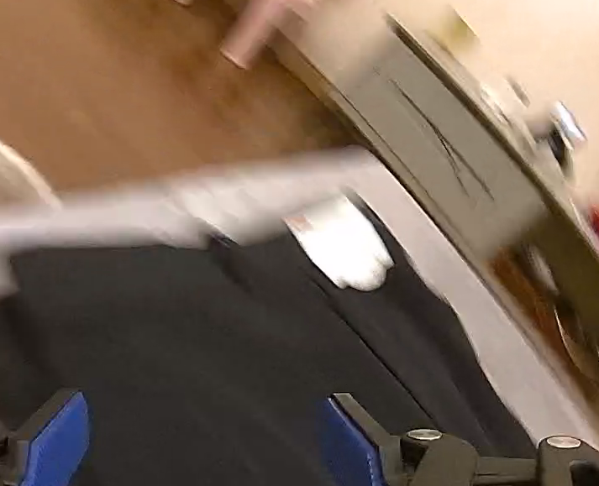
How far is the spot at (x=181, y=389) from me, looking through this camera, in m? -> 0.277
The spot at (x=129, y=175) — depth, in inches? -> 44.0
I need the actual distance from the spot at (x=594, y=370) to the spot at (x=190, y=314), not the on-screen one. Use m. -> 1.570
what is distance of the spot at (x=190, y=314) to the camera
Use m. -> 0.315
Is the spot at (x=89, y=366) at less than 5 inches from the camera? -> No.
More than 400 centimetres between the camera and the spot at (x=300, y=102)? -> No.
